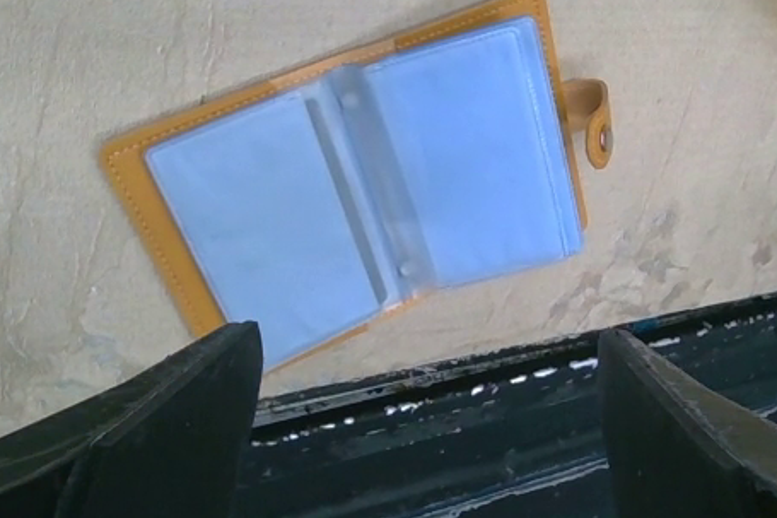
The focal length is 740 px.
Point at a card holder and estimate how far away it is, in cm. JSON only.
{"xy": [366, 183], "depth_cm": 26.3}
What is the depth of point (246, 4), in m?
0.23
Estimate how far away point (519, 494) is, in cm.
35.7
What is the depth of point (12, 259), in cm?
22.9
